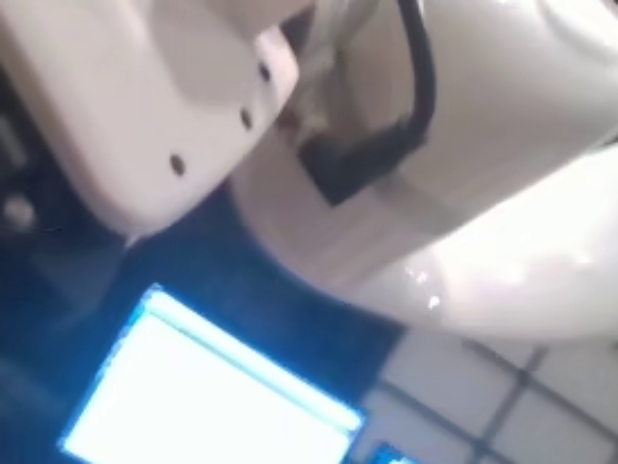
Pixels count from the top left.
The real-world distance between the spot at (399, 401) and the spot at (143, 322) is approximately 2.3 ft.
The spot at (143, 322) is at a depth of 8.2 ft.
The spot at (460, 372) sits 9.8 ft from the camera.
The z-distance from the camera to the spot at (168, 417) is 8.2 ft.
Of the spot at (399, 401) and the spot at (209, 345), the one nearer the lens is the spot at (209, 345).
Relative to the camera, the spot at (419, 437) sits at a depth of 9.8 ft.
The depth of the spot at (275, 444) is 8.5 ft.
